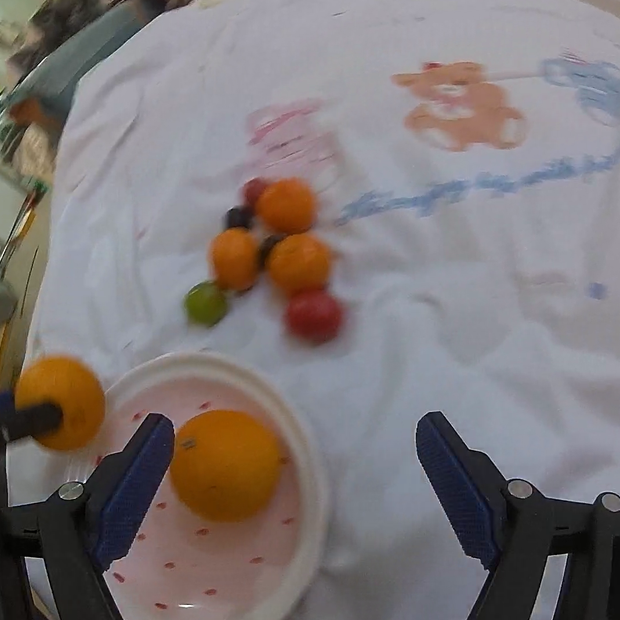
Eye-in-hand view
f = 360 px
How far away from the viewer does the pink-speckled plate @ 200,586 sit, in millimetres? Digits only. 174
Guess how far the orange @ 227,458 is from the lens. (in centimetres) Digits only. 16.7
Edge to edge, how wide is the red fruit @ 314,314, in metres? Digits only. 0.036
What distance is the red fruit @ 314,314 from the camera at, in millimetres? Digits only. 216
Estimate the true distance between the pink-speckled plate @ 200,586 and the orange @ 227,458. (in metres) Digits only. 0.102
